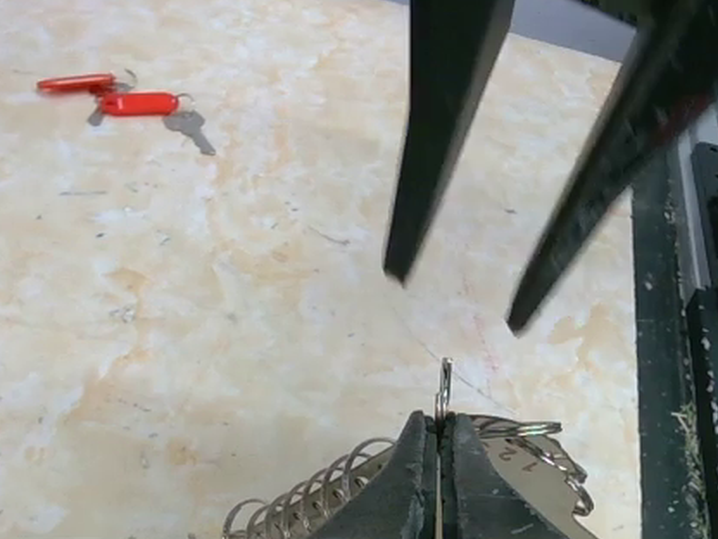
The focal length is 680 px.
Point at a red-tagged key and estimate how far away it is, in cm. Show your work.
Pixel: (156, 102)
Edges: (99, 103), (178, 103)
Size in the image = 178 - 99 = 79 px
Actual size ≈ 5.0 cm
Depth = focal length * actual size / size in the image = 680 * 5.0 / 79 = 43.0 cm
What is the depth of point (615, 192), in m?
0.125
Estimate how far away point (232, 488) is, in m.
0.284
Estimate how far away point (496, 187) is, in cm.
46.6
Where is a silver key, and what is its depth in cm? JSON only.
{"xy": [185, 123], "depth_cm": 44.8}
